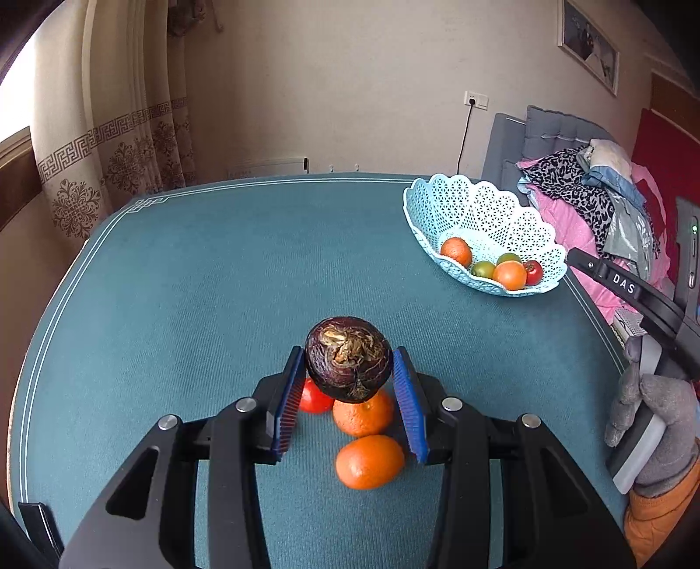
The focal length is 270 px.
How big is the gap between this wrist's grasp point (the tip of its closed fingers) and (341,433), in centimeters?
8.0

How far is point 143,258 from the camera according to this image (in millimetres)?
277

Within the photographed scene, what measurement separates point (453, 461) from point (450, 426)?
16mm

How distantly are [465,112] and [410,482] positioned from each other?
1.720m

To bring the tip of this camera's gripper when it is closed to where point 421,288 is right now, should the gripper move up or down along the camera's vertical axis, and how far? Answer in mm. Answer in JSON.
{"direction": "up", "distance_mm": 33}

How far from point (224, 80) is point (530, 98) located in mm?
1856

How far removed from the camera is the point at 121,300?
22.6cm

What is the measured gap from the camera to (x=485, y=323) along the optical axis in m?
0.248

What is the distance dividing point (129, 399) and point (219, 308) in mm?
127

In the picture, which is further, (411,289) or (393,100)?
(393,100)

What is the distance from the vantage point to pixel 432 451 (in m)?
0.061

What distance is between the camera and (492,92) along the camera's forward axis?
1.134 m

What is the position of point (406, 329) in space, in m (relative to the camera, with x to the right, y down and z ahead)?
(0.055, 0.040, 0.240)

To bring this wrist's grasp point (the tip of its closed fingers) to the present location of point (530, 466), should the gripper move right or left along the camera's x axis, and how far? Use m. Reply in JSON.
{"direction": "right", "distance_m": 0.047}

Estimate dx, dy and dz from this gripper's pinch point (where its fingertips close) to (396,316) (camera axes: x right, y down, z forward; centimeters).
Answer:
(4.7, -0.7, 11.9)

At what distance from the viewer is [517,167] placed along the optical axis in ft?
4.079

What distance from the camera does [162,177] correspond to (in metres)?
0.787

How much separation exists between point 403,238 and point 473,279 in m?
0.139

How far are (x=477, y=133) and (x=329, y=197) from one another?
1486 mm

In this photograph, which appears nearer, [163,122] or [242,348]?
[242,348]

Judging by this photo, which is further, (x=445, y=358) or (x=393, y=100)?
(x=393, y=100)

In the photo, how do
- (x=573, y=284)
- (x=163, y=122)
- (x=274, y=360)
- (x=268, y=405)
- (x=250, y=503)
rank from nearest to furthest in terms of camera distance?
1. (x=250, y=503)
2. (x=268, y=405)
3. (x=274, y=360)
4. (x=573, y=284)
5. (x=163, y=122)

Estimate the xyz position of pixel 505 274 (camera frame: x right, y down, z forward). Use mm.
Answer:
(161, -12, 239)

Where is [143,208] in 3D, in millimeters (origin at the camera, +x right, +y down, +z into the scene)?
(-369, -140, 369)

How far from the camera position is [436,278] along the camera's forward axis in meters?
0.292

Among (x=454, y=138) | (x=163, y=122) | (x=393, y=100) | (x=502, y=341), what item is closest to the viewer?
(x=502, y=341)

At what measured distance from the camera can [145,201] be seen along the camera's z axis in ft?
1.311
